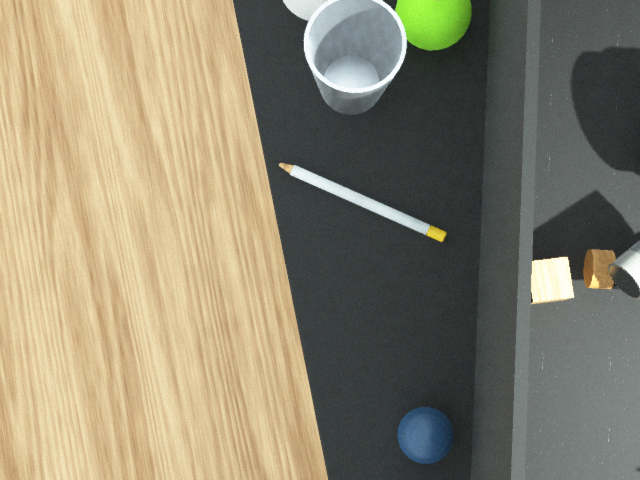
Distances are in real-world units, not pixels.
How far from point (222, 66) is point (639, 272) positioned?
3.641ft

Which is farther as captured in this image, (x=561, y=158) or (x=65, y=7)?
(x=65, y=7)

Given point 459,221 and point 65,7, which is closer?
point 459,221

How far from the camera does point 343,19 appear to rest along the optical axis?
2.554 ft

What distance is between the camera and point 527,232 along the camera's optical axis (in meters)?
0.66

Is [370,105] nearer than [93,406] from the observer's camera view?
Yes

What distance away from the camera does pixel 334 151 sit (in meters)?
0.84

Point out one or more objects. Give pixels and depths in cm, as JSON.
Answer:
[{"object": "ball", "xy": [425, 435], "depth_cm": 76.9}, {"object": "pen", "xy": [364, 201], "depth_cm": 82.6}]

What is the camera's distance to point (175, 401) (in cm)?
166.2

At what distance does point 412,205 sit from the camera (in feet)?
2.74

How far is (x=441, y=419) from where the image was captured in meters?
0.78

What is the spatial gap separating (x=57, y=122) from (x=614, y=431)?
46.63 inches

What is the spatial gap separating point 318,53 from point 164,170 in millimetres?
950

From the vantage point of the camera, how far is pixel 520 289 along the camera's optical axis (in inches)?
25.78

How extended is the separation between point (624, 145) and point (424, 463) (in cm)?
30.3

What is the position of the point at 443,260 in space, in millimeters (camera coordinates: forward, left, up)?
(828, -99, -16)

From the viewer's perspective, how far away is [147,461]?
1.65 meters

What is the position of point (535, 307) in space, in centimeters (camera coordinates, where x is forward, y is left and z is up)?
(82.0, -17.2, -5.4)
